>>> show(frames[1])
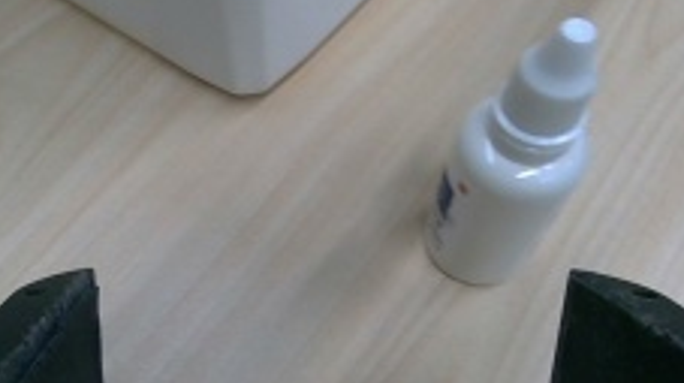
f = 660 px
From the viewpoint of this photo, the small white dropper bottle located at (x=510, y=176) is 14.8 cm away.
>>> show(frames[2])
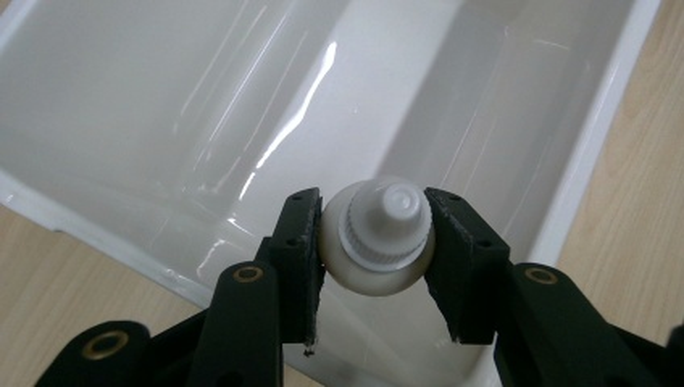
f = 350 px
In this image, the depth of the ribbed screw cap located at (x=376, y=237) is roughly 7.9 cm.
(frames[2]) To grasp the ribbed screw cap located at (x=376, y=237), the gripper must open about 2.1 cm.
